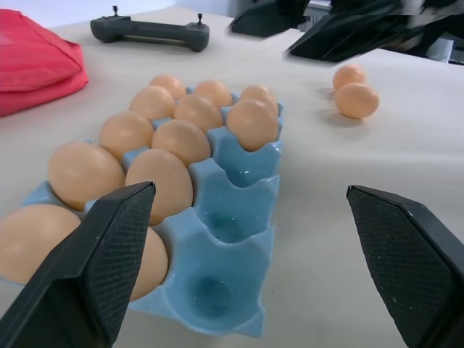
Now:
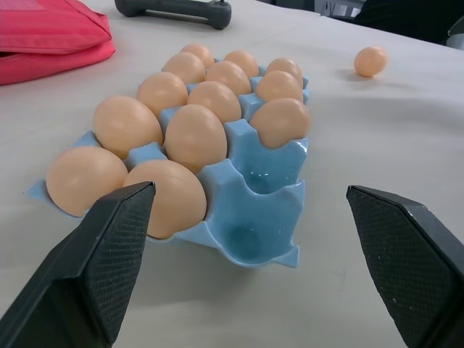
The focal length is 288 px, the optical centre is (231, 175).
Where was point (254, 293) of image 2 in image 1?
out of view
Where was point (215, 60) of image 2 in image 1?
[187, 89]
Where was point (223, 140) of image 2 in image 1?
[187, 185]
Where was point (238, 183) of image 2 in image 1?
[201, 234]
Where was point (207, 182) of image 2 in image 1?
[168, 236]
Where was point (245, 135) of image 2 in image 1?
[212, 177]
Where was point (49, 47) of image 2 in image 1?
[14, 84]
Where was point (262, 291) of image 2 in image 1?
out of view
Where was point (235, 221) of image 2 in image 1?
[202, 274]
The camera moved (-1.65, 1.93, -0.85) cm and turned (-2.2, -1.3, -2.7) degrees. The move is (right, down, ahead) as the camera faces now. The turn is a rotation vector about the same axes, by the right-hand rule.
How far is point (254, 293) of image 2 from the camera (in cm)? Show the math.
Same point in image 1: out of view, so can't triangulate
Depth: about 13.7 cm
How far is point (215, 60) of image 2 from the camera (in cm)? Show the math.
Same point in image 1: (187, 89)
Lens distortion: small
With the camera's turn undone = (187, 89) rotated by (2.2, 1.3, 2.7) degrees = (198, 75)
Disparity in x = 198 - 215 = -17 px
Pixels from centre = 198 - 231 = -33 px
Depth = (focal length * move right - pixels from centre * move ahead) / disparity = (288 * (-1.65) - (-33) * (-0.85)) / (-17) = (-475.2 - 28.05) / (-17) = -503.25 / (-17) = 29.6 cm
